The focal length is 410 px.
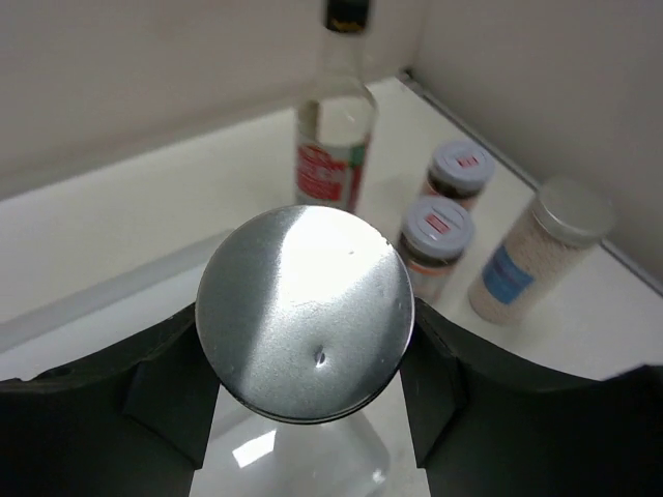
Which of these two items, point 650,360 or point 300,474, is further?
point 650,360

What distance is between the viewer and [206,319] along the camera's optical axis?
0.321 ft

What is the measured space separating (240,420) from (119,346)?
10.21 inches

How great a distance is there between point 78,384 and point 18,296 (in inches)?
15.57

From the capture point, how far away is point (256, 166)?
0.490 m

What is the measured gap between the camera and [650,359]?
383 millimetres

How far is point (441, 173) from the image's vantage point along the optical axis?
377 mm

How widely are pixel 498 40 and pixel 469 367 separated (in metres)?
0.583

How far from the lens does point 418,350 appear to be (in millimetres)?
110

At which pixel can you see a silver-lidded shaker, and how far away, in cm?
(306, 295), 10.2 cm

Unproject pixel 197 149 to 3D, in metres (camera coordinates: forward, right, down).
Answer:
(0.499, -0.157, -0.130)

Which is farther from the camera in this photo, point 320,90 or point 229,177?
point 229,177

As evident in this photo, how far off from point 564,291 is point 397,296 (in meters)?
0.393

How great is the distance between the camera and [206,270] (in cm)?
10.4

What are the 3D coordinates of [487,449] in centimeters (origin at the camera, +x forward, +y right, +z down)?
(6.4, 2.6, 3.1)

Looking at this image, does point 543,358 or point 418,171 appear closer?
point 543,358

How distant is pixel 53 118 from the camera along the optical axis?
0.455 metres

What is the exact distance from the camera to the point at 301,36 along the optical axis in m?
0.556
